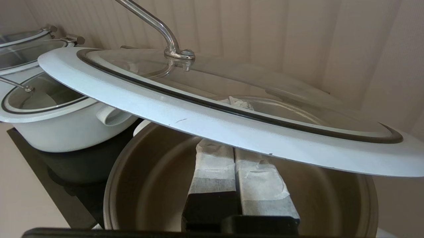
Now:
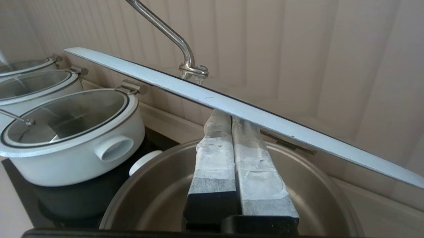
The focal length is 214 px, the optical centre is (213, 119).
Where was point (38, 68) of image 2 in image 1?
[33, 39]
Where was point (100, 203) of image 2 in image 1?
[106, 166]
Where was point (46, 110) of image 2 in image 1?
[43, 79]
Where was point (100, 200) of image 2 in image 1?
[106, 163]
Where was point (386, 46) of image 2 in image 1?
out of view
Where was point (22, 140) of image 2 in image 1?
[23, 107]
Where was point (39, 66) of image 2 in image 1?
[33, 37]
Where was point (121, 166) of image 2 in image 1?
[126, 131]
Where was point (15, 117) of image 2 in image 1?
[15, 84]
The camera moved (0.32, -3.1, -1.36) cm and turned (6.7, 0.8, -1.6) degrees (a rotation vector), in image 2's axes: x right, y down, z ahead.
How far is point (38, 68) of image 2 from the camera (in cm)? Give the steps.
Match in image 1: (33, 39)
Lens distortion: small
Without the rotation = (33, 39) rotated by (-6.7, -0.8, 1.6) degrees = (37, 61)
Disparity in y = 61 − 68 = -7 px, too small to triangulate
Estimated depth ≈ 99.1 cm
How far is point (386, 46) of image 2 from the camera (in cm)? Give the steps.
Match in image 1: out of view, so can't triangulate
Estimated depth ≈ 28.8 cm
